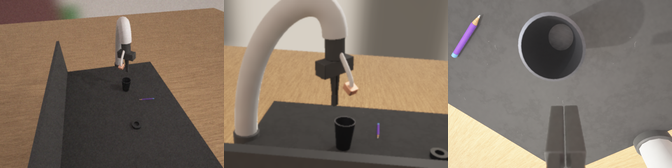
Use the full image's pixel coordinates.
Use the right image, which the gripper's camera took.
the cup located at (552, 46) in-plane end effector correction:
Left 2 cm, then up 3 cm.
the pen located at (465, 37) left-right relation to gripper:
Left.
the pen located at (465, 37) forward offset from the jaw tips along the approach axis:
16 cm.
